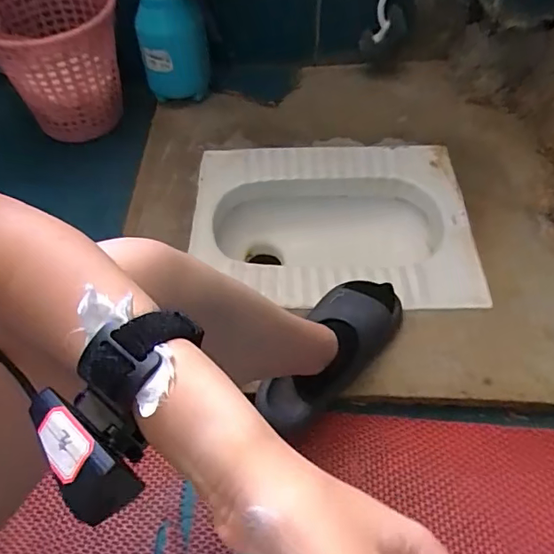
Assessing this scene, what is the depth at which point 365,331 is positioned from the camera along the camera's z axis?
2.354 ft

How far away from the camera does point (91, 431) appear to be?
240mm

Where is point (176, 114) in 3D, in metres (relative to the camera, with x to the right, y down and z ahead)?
(-0.224, -0.360, 1.098)

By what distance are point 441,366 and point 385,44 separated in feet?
2.442

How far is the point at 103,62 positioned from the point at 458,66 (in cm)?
75.3

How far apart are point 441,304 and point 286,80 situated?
667mm

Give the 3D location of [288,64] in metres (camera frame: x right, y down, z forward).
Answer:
(0.027, -0.491, 1.151)

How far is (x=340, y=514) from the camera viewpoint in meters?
0.189

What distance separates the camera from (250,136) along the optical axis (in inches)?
40.61

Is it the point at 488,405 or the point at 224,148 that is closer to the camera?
the point at 488,405

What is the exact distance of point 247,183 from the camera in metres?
0.973

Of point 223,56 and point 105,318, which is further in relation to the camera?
point 223,56

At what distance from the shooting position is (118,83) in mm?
1084

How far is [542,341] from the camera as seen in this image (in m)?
0.763

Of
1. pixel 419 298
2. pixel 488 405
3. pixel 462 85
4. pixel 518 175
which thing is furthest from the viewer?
pixel 462 85

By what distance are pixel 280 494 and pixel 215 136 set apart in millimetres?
950

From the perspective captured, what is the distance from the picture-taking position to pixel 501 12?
0.971 m

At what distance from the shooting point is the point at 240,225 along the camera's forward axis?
1003 mm

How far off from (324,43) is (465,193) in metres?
0.471

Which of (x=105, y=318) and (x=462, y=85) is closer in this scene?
(x=105, y=318)

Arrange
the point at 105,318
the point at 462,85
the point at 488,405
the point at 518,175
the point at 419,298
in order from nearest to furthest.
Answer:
the point at 105,318, the point at 488,405, the point at 419,298, the point at 518,175, the point at 462,85

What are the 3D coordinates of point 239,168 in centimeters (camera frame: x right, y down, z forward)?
(-7.6, -21.9, 100.3)

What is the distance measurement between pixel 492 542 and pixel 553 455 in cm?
14.3
